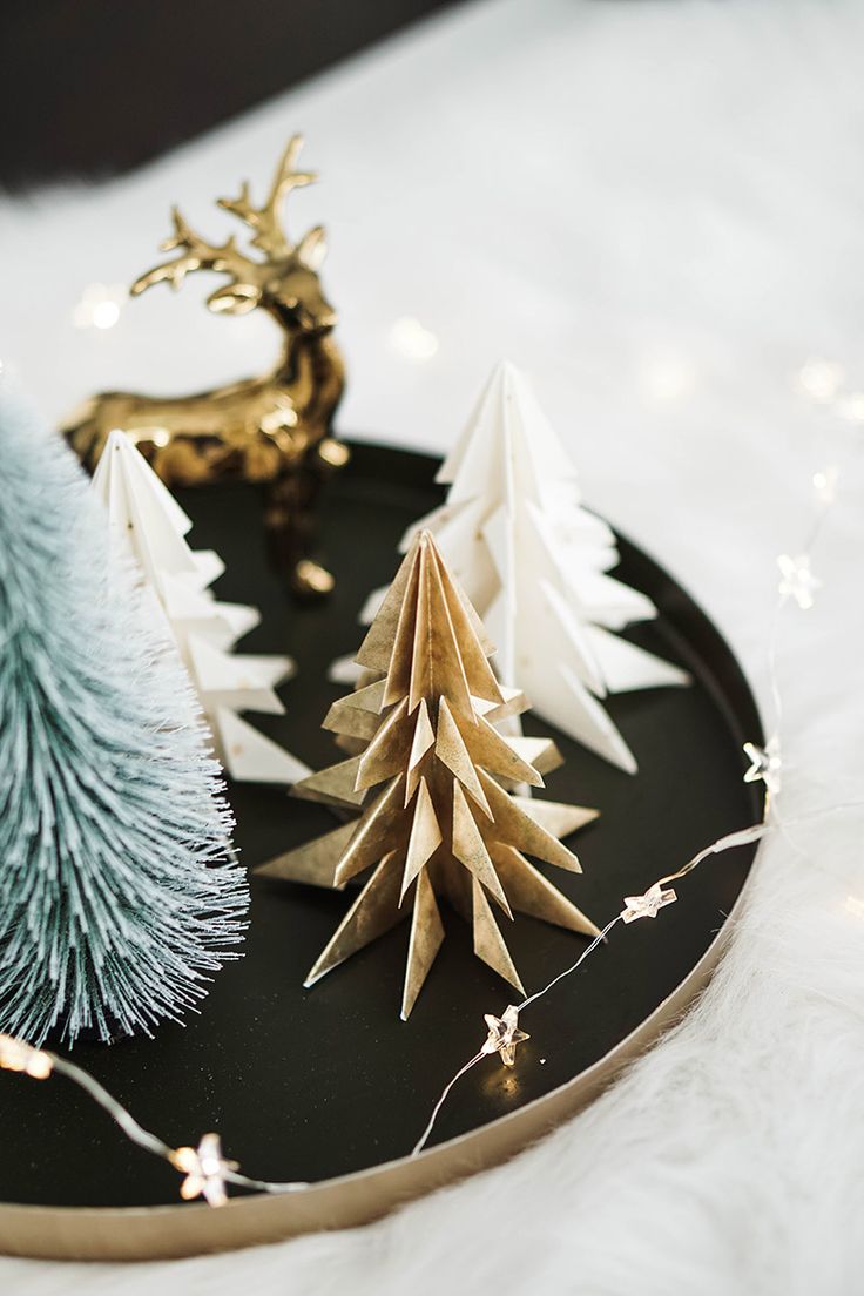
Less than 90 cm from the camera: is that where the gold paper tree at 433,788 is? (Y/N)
Y
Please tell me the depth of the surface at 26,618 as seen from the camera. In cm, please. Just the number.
42.2
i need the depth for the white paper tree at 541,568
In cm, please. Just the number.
53.5
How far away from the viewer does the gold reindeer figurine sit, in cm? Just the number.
55.5
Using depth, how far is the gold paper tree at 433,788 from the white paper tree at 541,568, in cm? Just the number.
8.3
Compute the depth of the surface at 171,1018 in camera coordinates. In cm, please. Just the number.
47.4
